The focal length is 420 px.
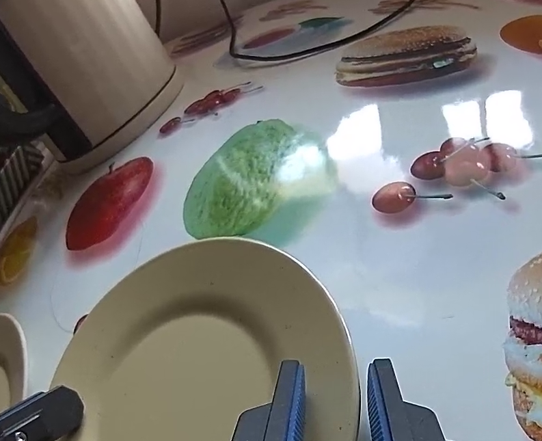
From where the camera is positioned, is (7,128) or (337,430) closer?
(337,430)

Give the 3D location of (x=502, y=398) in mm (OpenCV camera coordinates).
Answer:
(70, 54, 106)

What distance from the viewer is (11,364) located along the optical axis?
20.7 cm

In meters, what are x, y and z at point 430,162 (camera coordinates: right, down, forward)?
(0.072, -0.028, 0.182)

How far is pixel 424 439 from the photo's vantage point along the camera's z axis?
7.8 cm

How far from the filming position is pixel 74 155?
1.092 feet

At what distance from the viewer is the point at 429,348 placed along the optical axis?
0.423ft

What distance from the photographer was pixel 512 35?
225mm

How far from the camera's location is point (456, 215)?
15.8cm

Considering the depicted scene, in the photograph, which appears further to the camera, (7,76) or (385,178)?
(7,76)

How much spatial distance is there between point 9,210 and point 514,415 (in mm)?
484

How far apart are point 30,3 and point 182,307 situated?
25.4cm

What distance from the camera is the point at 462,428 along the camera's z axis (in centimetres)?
10.7

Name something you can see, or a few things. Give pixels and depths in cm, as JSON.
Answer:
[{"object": "table", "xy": [469, 128], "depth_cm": 18.6}, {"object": "electric kettle", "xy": [59, 32], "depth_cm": 26.7}]

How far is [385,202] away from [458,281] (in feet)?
0.170

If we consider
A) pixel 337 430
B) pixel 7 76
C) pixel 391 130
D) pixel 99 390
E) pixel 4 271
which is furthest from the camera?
pixel 4 271

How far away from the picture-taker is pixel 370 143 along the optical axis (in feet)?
0.678

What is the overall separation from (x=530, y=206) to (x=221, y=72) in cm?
28.2
